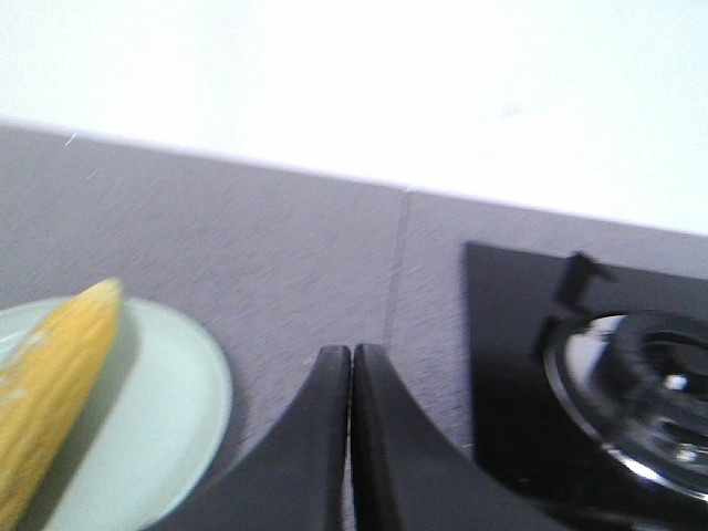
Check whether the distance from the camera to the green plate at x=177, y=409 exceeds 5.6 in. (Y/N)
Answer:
Y
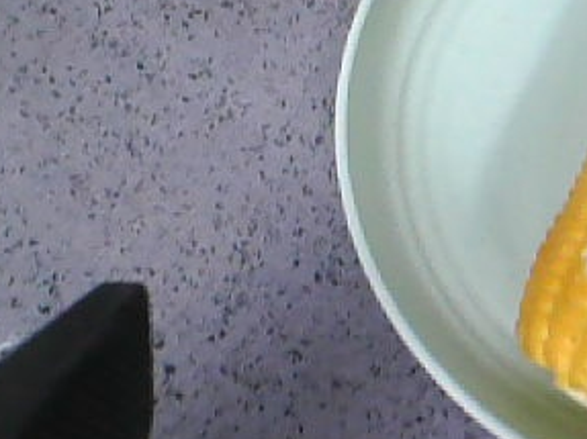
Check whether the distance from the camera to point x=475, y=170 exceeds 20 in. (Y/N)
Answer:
N
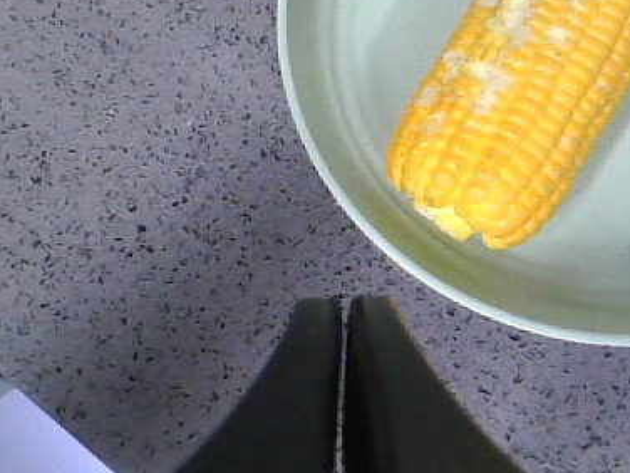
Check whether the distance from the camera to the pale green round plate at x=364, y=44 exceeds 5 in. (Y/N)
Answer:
Y
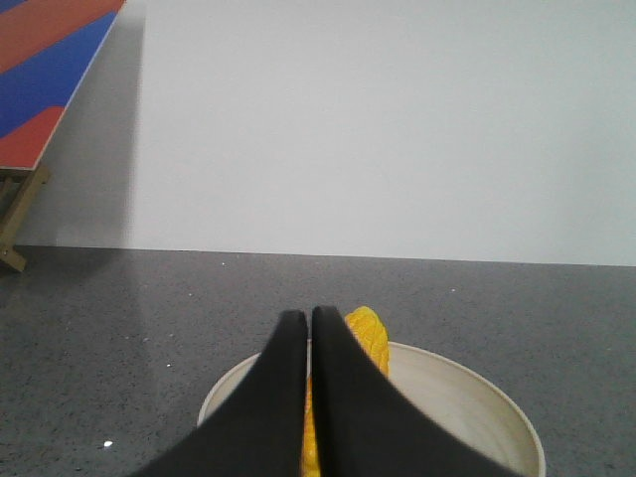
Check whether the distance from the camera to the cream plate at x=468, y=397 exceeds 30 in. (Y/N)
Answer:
N
